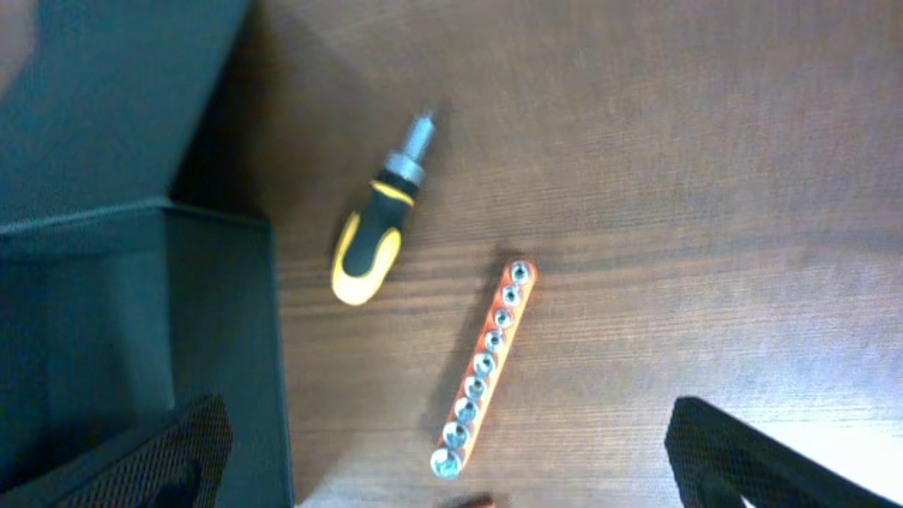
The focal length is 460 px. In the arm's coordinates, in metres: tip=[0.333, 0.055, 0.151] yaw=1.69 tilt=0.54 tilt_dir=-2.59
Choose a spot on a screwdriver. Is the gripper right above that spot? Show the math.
Screwdriver: pixel (368, 246)
Where the gripper would land: (520, 333)
Gap right in the picture ≈ -0.077 m
Gap up in the picture ≈ 0.046 m
Picture right, in the arm's axes = (cos(yaw), sin(yaw)) = (cos(1.69), sin(1.69)) = (-0.119, 0.993)
Picture up, in the arm's axes = (-sin(yaw), cos(yaw)) = (-0.993, -0.119)
Move = gap right × picture right + gap up × picture up = -0.077 × (-0.119, 0.993) + 0.046 × (-0.993, -0.119) = (-0.037, -0.082) m
New position = tip + move = (0.333, 0.055) + (-0.037, -0.082) = (0.296, -0.027) m
Distance to move = √((-0.037)² + (-0.082)²) = 0.090 m
Lined up (within 0.02 m)? 0.090 ≥ 0.02, so no
